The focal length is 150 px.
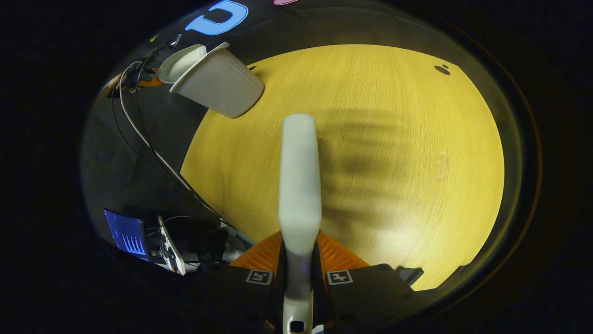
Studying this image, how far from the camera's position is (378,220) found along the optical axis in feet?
0.626

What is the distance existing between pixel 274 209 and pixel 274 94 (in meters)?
0.329

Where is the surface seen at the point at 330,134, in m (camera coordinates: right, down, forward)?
(0.060, -0.075, 0.259)

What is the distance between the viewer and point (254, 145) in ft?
1.130

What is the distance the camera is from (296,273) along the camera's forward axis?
0.287 feet

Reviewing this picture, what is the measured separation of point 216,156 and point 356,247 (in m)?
0.462

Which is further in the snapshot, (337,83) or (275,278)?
(337,83)

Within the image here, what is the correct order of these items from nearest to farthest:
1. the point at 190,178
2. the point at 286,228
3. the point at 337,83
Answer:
the point at 286,228 → the point at 337,83 → the point at 190,178

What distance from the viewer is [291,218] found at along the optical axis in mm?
90

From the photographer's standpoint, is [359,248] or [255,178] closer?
[359,248]

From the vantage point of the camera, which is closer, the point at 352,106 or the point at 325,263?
the point at 325,263

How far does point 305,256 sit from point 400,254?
192mm

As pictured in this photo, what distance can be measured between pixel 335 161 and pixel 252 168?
191 mm

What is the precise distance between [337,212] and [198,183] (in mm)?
482

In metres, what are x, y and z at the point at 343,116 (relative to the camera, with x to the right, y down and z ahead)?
(0.088, -0.115, 0.252)

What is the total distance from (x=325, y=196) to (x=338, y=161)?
6.9 centimetres

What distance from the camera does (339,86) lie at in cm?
26.6

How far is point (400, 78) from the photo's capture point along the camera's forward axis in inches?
7.84

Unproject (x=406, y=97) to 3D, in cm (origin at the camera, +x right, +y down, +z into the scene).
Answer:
(21.3, -16.0, 19.2)

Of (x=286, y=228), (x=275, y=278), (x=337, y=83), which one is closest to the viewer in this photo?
(x=275, y=278)

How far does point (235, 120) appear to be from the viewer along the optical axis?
16.24 inches

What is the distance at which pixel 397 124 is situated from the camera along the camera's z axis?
202mm

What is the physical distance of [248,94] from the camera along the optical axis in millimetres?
347
